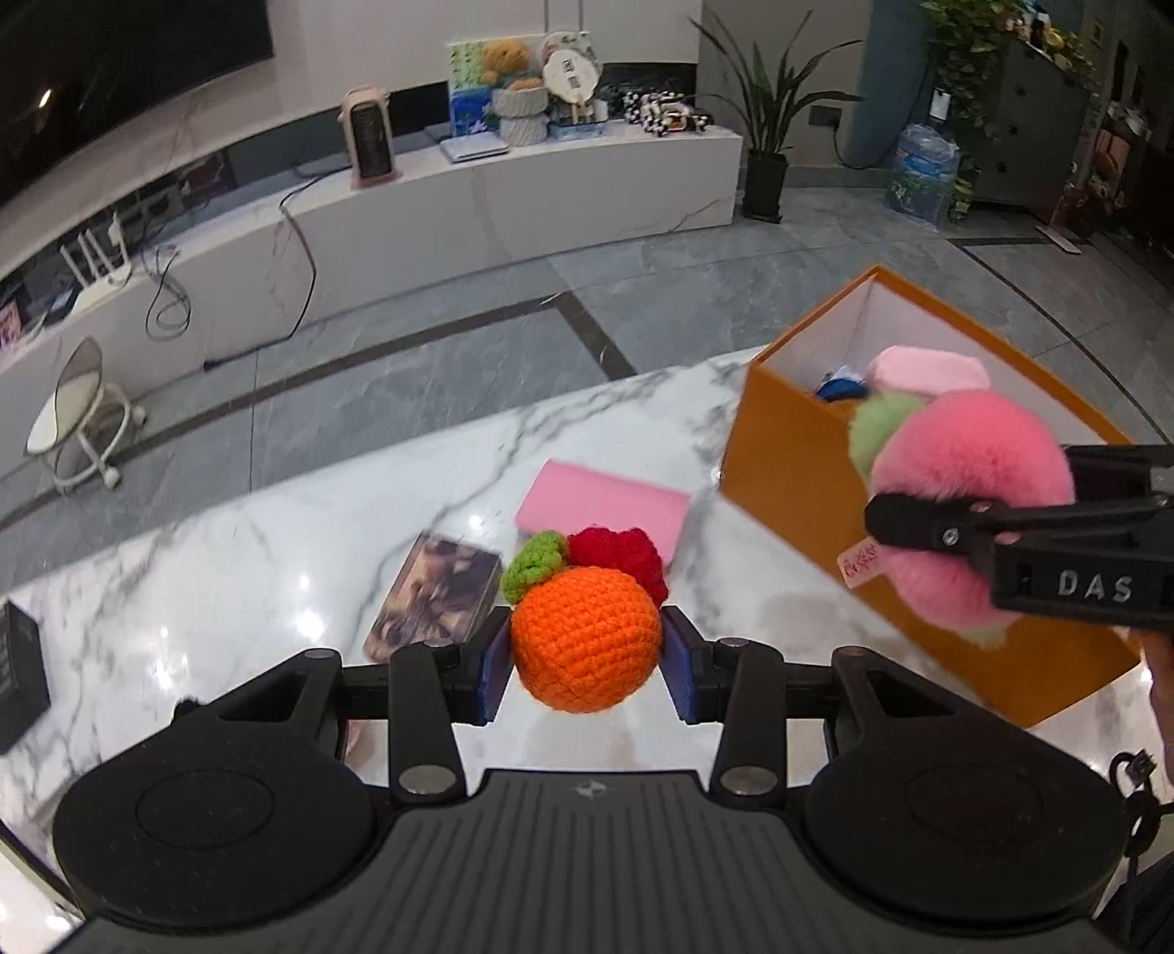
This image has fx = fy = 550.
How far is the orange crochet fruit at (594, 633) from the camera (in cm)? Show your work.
Real size ≈ 3.7 cm
Opposite edges: (519, 675), (652, 603)
Size in pixels = √((652 - 519)² + (675 - 603)²) = 151 px
Depth = focal length · real size / size in pixels = 550 · 3.7 / 151 = 13.5 cm
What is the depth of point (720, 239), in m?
1.46
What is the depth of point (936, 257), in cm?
151.5
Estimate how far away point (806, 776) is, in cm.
26.1
